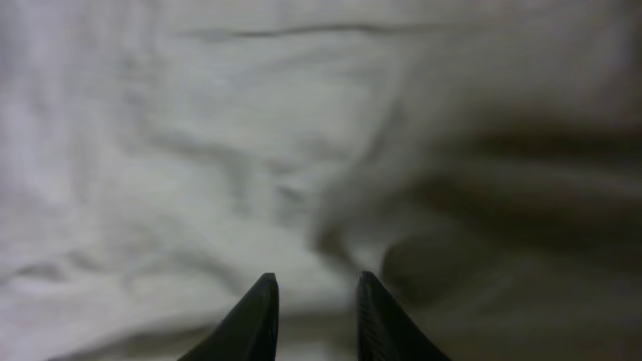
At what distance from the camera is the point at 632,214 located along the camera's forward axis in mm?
92

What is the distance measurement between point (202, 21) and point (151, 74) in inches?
1.37

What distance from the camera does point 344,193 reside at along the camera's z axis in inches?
4.74

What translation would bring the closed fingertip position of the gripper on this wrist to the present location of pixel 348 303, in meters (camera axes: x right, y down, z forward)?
(0.012, 0.012, 0.027)

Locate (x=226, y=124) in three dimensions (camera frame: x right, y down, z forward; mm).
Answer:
(-38, -23, 136)

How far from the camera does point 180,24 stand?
0.466ft

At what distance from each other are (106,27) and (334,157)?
0.435 feet

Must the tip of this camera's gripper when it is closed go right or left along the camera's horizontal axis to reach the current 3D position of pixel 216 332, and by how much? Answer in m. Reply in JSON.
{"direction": "left", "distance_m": 0.020}

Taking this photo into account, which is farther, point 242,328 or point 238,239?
point 238,239

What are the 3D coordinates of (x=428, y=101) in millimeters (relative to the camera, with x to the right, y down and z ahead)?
(37, -26, 109)

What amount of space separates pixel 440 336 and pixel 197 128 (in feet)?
0.411

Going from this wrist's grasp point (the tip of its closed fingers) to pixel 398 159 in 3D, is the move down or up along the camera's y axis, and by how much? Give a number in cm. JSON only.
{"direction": "up", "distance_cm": 4.2}

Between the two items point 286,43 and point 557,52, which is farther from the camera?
point 286,43

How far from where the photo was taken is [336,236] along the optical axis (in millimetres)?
122

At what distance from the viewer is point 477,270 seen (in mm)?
106

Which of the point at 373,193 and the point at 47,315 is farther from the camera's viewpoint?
the point at 47,315

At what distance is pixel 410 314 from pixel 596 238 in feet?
0.200

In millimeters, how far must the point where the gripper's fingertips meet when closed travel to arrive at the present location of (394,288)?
35

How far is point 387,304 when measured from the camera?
0.077 meters

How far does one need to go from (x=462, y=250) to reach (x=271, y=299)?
64mm

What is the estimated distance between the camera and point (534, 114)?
0.099 metres

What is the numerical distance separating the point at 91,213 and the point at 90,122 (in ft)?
0.152

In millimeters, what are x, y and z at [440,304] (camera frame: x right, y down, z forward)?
(42, 43, 111)

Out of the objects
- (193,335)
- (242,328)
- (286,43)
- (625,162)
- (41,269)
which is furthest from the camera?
(41,269)

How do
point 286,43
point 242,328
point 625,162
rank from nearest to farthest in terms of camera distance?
point 242,328
point 625,162
point 286,43

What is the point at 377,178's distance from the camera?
11.6 cm

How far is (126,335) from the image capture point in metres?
0.163
